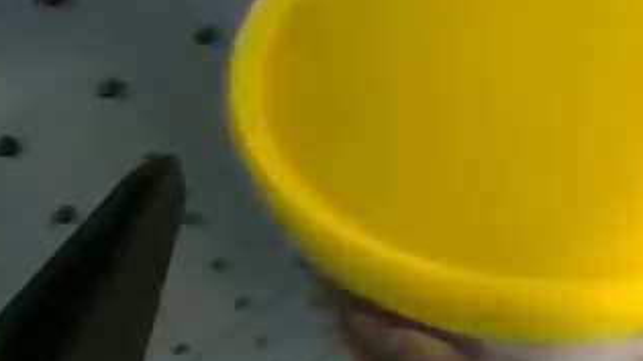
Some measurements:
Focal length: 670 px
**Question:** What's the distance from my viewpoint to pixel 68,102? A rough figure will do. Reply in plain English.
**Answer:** About 7 inches from the camera.

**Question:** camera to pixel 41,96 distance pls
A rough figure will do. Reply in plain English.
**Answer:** Maybe 7 inches.

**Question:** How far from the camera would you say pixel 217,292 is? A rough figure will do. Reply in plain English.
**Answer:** The camera is 9 inches from pixel 217,292.

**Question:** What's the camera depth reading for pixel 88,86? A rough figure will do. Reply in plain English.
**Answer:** The camera is 7 inches from pixel 88,86.

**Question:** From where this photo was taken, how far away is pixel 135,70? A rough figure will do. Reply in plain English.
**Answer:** Close to 7 inches.

